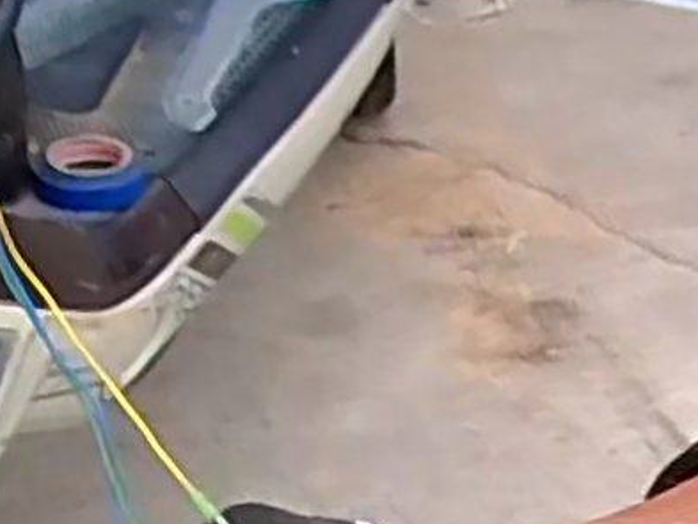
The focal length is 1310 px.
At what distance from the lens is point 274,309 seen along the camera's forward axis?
1169 millimetres

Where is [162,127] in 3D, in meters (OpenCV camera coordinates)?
(-0.116, -0.084, 0.814)

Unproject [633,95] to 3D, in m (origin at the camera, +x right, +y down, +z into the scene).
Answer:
(0.290, -0.171, 1.407)

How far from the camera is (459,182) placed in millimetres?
1306

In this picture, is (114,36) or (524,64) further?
(524,64)

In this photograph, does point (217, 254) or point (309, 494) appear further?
point (309, 494)

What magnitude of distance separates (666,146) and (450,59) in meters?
0.275

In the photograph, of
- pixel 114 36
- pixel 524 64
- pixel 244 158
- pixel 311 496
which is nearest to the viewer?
pixel 244 158

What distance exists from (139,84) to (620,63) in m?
0.762

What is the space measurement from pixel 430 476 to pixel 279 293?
24.8 centimetres

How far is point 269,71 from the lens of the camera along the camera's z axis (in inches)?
34.80

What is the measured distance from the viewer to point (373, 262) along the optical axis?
1.218 meters

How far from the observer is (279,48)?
2.978 feet

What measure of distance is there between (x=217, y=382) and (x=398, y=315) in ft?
0.583

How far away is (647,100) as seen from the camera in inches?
55.04

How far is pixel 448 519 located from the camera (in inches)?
39.19

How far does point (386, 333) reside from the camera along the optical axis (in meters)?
1.151

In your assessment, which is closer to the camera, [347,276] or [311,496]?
[311,496]

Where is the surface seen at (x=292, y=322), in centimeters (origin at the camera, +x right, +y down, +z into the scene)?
(-5.0, 5.3, 116.1)

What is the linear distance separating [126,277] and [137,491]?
1.152 feet

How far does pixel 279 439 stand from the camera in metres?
1.055

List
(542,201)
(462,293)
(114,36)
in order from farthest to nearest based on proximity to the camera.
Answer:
(542,201)
(462,293)
(114,36)

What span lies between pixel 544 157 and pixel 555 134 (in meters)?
0.039
